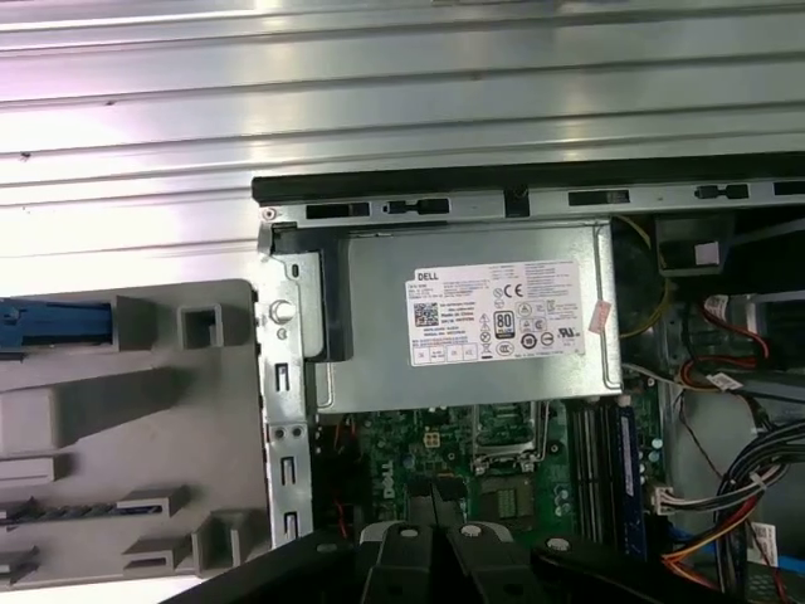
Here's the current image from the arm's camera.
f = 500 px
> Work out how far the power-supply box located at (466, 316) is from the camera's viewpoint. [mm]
221 millimetres
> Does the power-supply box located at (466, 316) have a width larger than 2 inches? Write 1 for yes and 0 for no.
1
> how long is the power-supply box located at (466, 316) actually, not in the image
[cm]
11.7 centimetres
